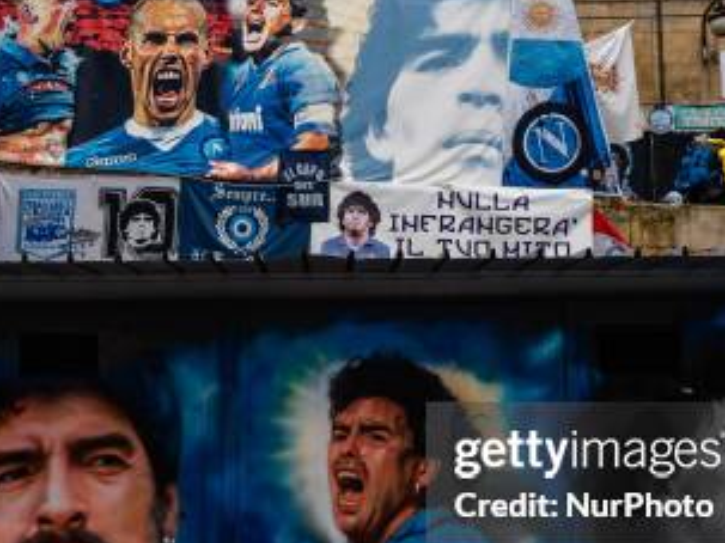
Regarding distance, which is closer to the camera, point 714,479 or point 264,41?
point 714,479

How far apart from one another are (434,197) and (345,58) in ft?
8.91

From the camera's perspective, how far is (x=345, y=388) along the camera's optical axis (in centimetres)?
650

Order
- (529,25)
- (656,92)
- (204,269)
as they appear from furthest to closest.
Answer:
(656,92), (529,25), (204,269)

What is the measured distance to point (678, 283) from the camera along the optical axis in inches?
256

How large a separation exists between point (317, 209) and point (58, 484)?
27.0ft

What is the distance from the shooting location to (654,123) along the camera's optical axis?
17768 mm

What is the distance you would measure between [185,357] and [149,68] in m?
9.15

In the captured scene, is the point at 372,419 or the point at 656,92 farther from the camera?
the point at 656,92

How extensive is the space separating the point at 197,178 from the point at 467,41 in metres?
3.73

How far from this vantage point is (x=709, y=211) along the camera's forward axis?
15.1m

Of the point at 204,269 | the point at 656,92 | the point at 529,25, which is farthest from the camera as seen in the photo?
the point at 656,92

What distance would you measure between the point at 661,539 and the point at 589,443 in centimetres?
63

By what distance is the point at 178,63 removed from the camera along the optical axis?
591 inches

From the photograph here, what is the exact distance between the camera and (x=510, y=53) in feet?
47.5

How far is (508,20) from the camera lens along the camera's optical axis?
49.4 feet

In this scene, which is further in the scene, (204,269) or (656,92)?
(656,92)

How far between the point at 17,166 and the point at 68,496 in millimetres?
8794

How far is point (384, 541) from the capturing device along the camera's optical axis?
6.42 meters

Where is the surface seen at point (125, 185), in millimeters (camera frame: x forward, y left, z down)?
(14512, 2867, -1043)

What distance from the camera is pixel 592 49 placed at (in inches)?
669

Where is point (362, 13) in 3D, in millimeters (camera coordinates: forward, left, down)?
(15413, 7, -3266)

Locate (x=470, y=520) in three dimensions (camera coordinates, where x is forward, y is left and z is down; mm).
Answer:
(6432, -572, 1326)
